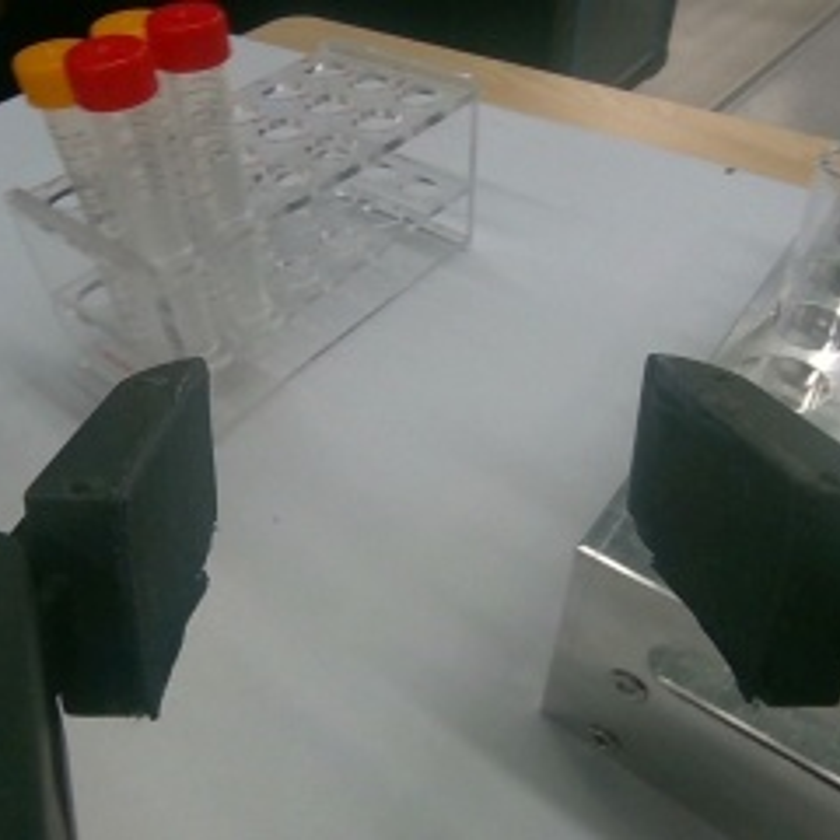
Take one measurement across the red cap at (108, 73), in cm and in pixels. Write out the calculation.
Real span: about 1.9 cm
Edge pixels: (68, 73), (152, 73)
Span in the image = 152 - 68 = 84 px
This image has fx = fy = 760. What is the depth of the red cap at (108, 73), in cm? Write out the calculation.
Depth = focal length * real span / span in the image = 760 * 1.9 / 84 = 17.2 cm
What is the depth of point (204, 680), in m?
0.204
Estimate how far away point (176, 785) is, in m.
0.185
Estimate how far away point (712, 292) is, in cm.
30.2
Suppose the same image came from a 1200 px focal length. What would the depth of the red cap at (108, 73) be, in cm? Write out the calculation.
Depth = focal length * real span / span in the image = 1200 * 1.9 / 84 = 27.1 cm
